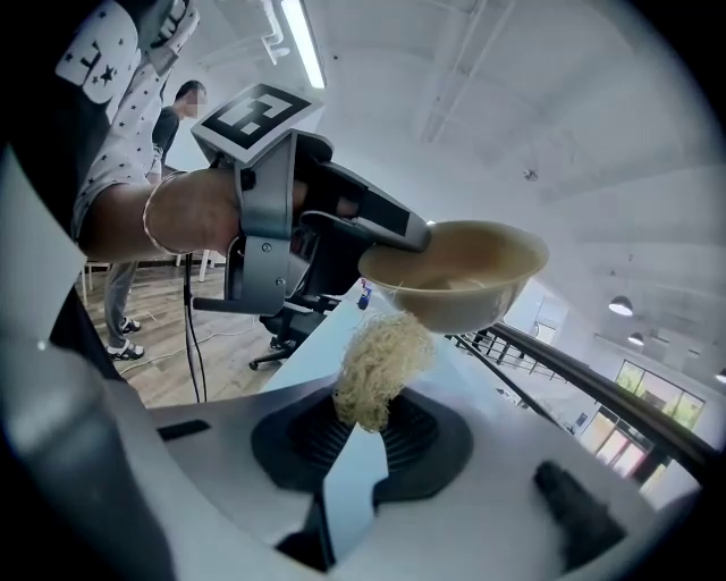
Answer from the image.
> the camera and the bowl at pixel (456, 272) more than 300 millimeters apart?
No
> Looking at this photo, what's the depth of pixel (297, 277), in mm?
125
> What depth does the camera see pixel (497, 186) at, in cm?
245.5
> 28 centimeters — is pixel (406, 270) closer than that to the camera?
Yes
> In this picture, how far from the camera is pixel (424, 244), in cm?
14.9
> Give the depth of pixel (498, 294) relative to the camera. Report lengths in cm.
9.1
